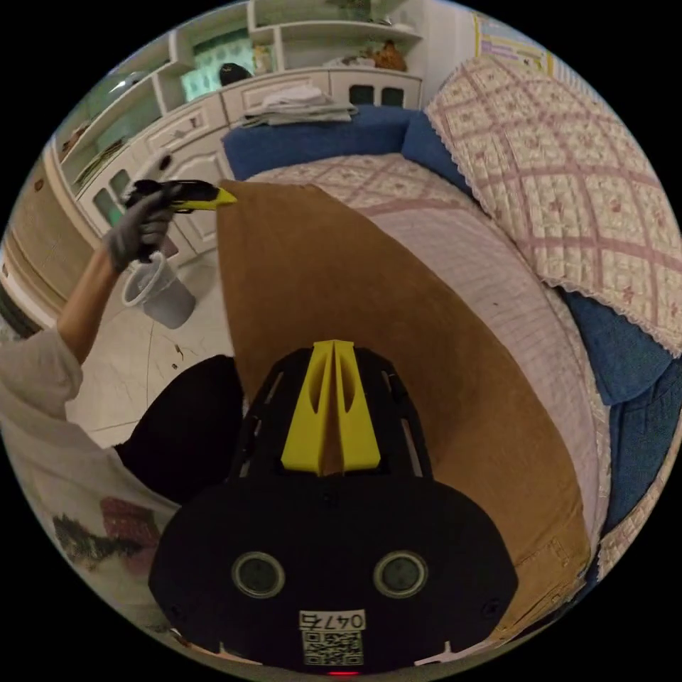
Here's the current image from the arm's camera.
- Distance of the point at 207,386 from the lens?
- 0.247 metres
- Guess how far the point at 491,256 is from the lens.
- 0.323 metres
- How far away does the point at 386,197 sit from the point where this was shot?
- 0.419 metres
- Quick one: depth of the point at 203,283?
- 1.156 metres
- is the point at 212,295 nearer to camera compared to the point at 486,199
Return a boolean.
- false
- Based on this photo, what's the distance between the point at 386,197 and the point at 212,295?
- 1.193 metres
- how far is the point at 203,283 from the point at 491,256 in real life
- 1.555 metres
